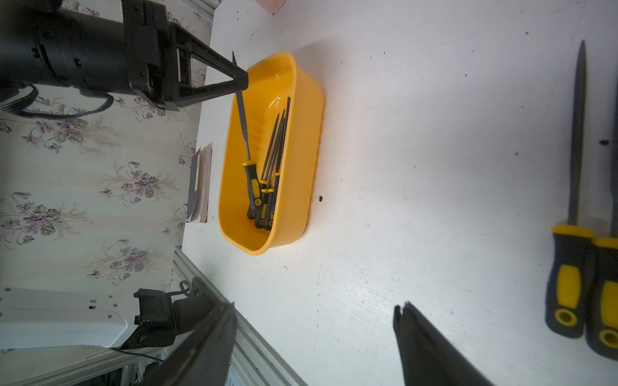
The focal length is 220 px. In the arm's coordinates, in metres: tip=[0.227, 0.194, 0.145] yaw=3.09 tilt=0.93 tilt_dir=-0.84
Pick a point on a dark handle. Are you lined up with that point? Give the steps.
Dark handle: at (563, 287)
Where the gripper would land if lowered straight down: (310, 315)
Error right in the picture ≈ 0.086 m
Error up in the picture ≈ 0.004 m
Picture right, in the arm's axes = (cos(yaw), sin(yaw)) = (cos(3.09), sin(3.09)) = (-0.999, 0.052)
Picture up, in the arm's axes = (-sin(yaw), cos(yaw)) = (-0.052, -0.999)
Move = error right × picture right + error up × picture up = 0.086 × (-0.999, 0.052) + 0.004 × (-0.052, -0.999) = (-0.086, 0.000) m
Goal = tip + move = (0.227, 0.194) + (-0.086, 0.000) = (0.141, 0.194) m
Distance to move = √((-0.086)² + 0.000²) = 0.086 m
Lined up (within 0.02 m)? 0.086 ≥ 0.02, so no
